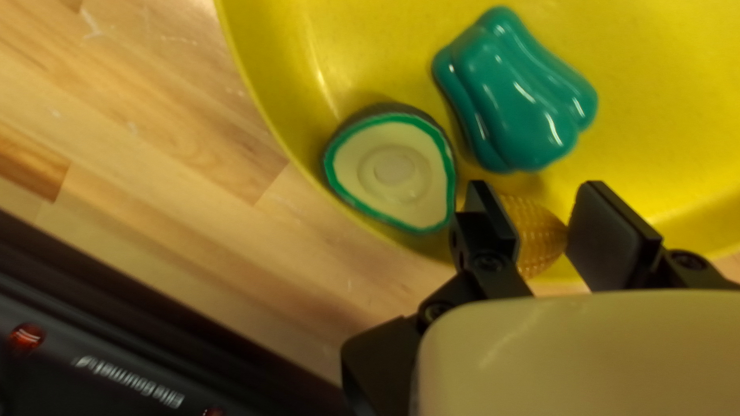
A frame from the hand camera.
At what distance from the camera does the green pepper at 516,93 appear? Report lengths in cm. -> 14.0
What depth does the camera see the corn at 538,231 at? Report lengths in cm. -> 15.4
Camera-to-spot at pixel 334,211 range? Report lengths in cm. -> 20.4
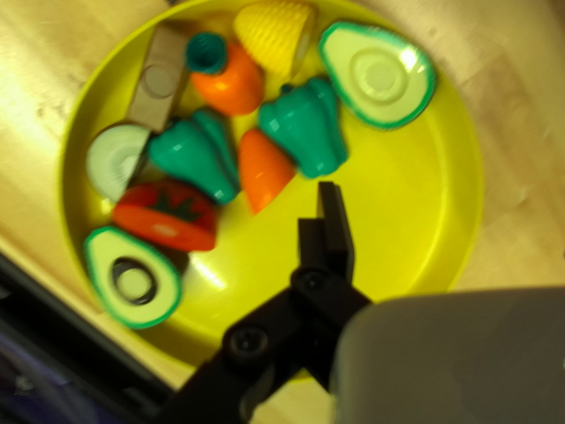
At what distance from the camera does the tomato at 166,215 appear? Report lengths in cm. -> 22.1
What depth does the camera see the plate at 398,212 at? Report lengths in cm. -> 27.7
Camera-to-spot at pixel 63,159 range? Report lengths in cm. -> 22.5
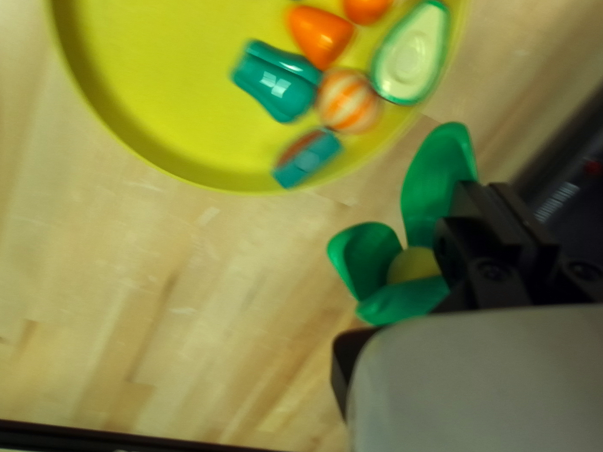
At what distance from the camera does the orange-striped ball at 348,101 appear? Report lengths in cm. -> 29.9
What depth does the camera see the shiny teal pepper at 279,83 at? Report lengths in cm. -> 29.0
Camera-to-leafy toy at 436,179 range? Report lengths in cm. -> 16.4
